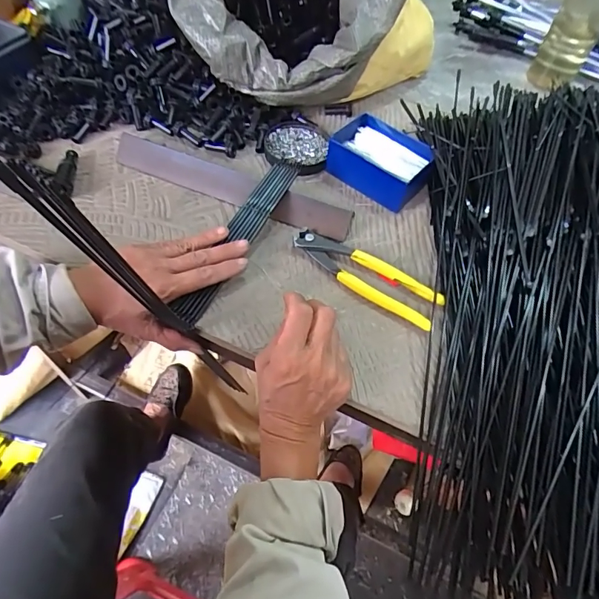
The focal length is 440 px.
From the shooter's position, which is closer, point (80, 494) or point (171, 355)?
point (80, 494)

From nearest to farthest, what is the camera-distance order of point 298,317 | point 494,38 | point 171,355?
1. point 298,317
2. point 494,38
3. point 171,355

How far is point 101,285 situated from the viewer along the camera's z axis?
0.383 meters

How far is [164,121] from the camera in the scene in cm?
55.2

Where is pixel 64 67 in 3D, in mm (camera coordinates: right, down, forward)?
(-308, -305, 571)

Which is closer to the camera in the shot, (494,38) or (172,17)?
(172,17)

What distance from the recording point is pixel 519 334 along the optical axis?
14.76 inches

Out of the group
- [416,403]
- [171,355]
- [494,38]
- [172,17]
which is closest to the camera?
[416,403]

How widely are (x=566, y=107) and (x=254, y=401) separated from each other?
35.36 inches

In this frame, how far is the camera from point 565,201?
432mm

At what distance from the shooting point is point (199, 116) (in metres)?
0.568

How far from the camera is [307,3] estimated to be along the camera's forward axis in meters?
0.646

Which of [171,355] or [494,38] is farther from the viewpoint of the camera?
[171,355]

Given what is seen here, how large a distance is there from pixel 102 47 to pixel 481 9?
0.617 metres

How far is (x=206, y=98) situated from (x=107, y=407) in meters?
0.424

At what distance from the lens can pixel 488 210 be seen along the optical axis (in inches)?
17.75

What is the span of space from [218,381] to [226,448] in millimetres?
162

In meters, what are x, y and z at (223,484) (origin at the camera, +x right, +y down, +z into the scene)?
(-0.188, 0.458, 1.078)

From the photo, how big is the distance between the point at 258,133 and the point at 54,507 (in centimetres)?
49.7

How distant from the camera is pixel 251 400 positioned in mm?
1124

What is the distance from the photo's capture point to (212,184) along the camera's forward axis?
500mm

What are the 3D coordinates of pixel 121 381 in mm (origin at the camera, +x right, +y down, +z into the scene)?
(-446, 205, 1091)

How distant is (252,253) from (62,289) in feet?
0.579
